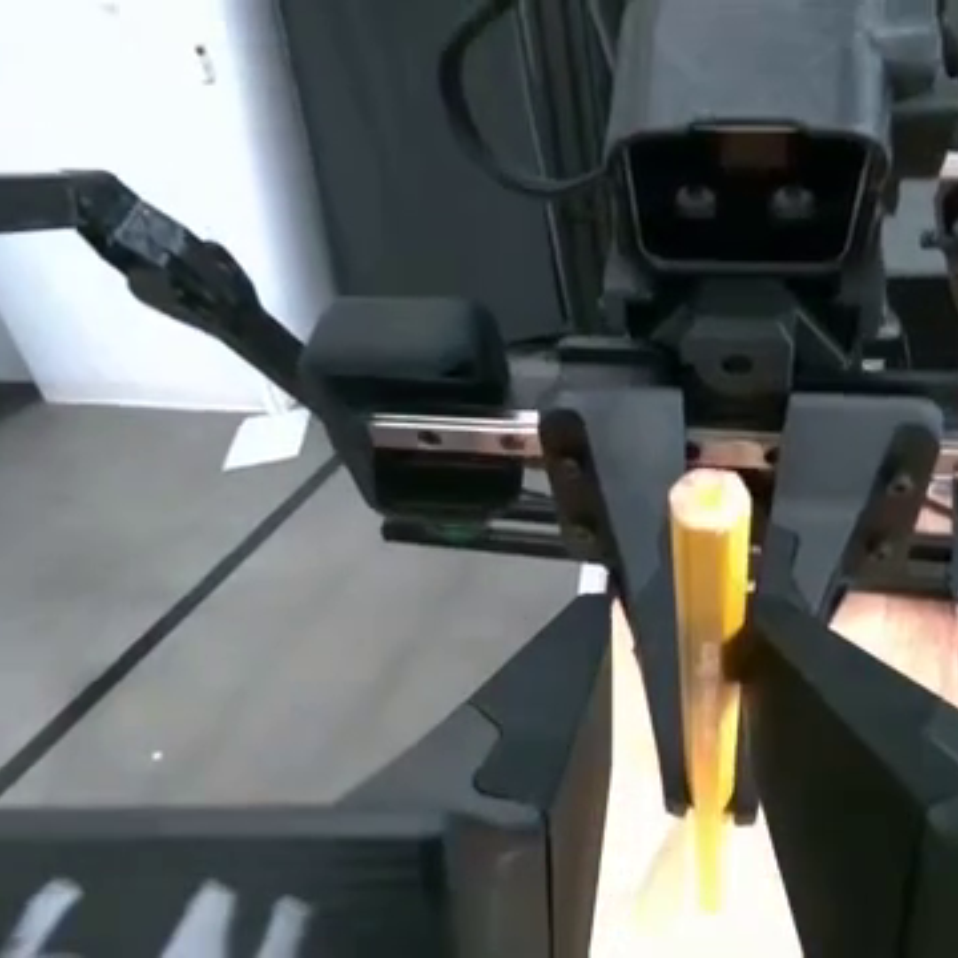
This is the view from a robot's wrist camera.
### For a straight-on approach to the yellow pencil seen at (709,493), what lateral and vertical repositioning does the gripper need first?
Right 1 mm, then up 21 mm.

